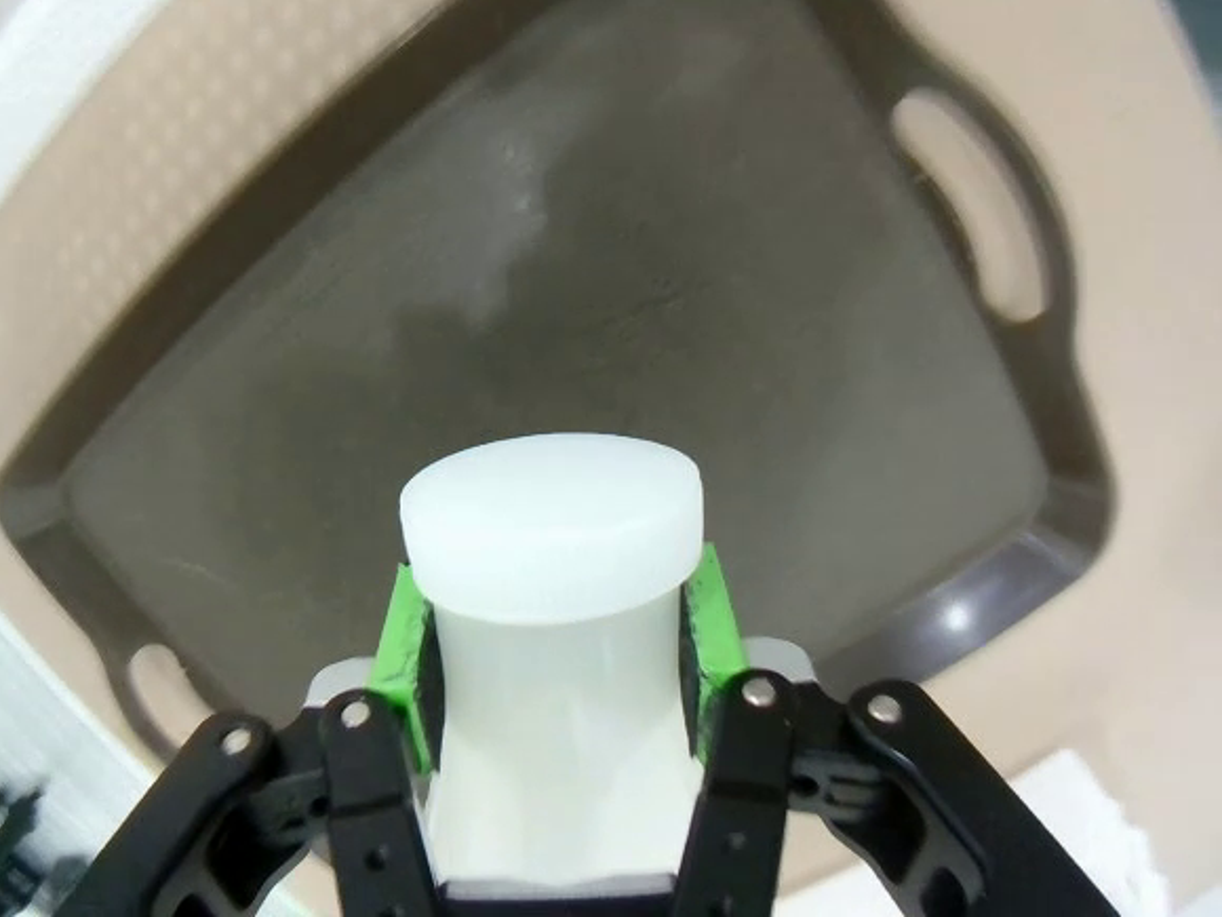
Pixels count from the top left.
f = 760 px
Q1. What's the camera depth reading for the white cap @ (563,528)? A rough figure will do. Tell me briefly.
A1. Approximately 0.11 m.

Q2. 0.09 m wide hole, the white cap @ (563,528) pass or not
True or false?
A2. true

